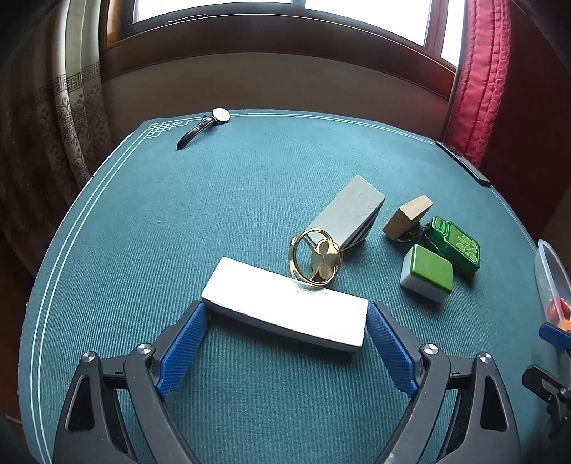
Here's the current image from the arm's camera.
Check whether the white block measures more than 0.02 metres from side to side.
yes

Which is nearest the camera out of the white block and the green felt table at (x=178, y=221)?
the white block

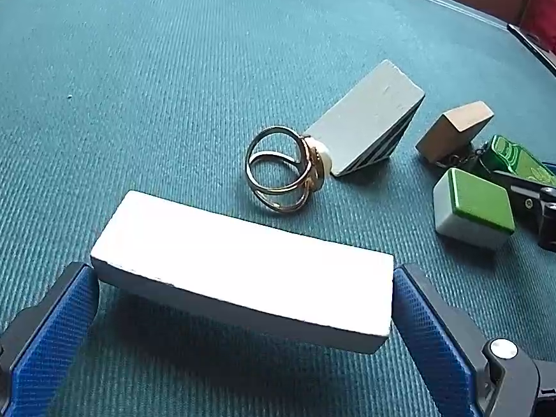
Check whether the long white rectangular block measures more than 0.02 metres from side to side.
yes

